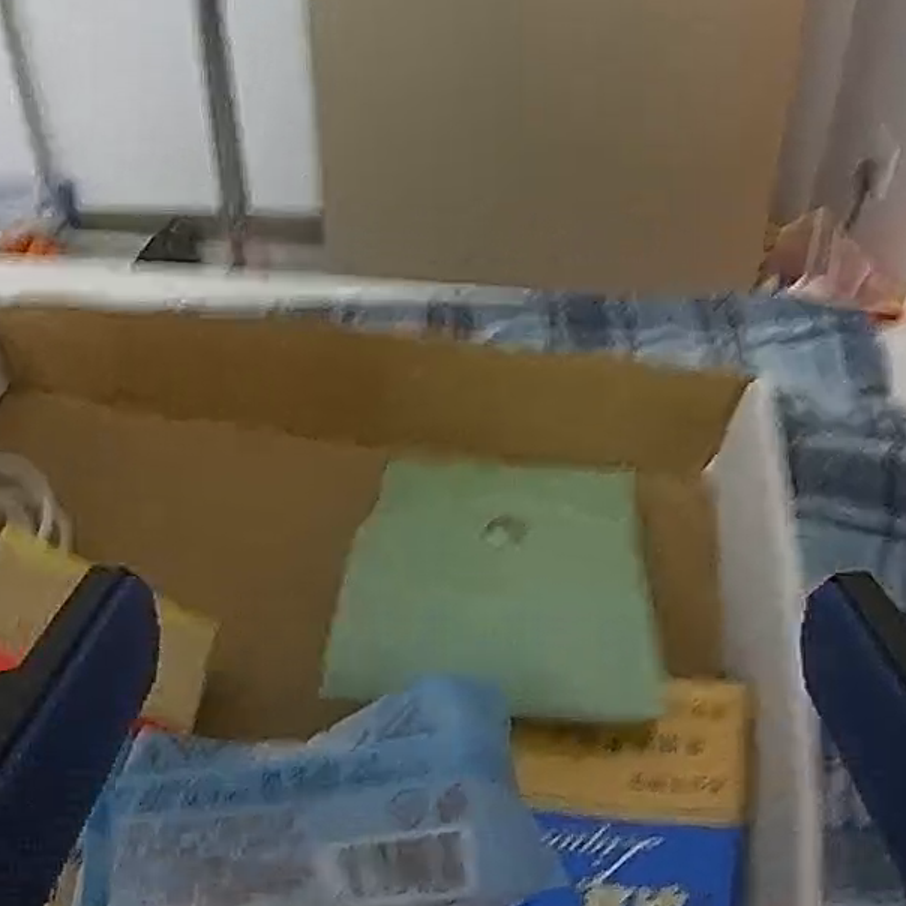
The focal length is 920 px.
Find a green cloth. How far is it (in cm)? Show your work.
Pixel: (500, 579)
Edge pixels: (342, 579), (651, 601)
Size in pixels = √((651 - 342)² + (601 - 579)²) = 310 px
Physical size ≈ 7.1 cm
Distance = focal length · physical size / size in pixels = 920 · 7.1 / 310 = 21.1 cm
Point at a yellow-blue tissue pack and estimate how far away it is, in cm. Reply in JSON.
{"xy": [626, 888], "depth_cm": 15.3}
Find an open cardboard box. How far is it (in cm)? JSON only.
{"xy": [755, 527], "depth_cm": 21.1}
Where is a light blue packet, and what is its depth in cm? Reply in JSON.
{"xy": [312, 803], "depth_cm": 12.7}
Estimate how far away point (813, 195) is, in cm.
152.6
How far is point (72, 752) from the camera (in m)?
0.08
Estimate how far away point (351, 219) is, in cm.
107.0
